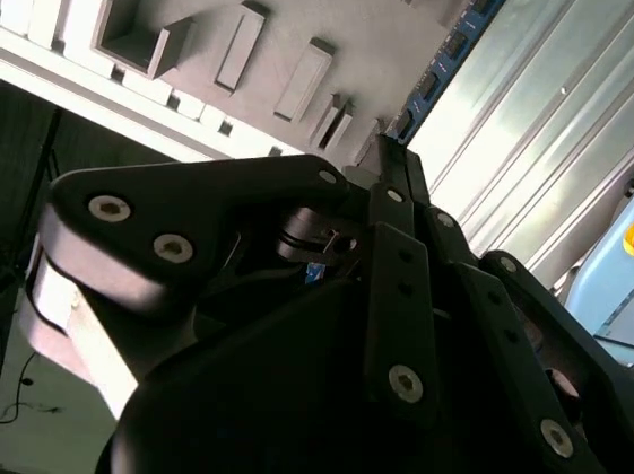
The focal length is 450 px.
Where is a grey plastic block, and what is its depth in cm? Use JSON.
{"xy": [252, 19], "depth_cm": 27.2}
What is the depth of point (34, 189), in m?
1.118
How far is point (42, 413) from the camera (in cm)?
153.8
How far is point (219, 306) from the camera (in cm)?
9.0
